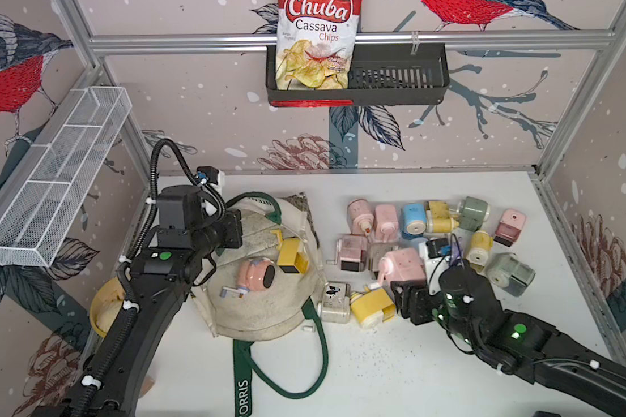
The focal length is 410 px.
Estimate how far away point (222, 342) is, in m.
0.88
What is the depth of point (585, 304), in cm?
96.3
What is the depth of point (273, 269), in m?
0.98
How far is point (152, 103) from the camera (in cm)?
108.9
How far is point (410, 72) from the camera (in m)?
0.96
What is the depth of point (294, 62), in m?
0.90
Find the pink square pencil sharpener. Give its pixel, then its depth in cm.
(510, 224), 102.4 cm
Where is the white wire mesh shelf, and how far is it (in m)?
(72, 154), 0.841 m
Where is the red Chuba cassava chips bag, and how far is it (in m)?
(315, 51), 0.878 m
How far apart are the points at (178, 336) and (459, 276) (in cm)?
63.0
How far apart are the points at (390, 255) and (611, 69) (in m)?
0.73
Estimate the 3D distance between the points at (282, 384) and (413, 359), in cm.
27.9
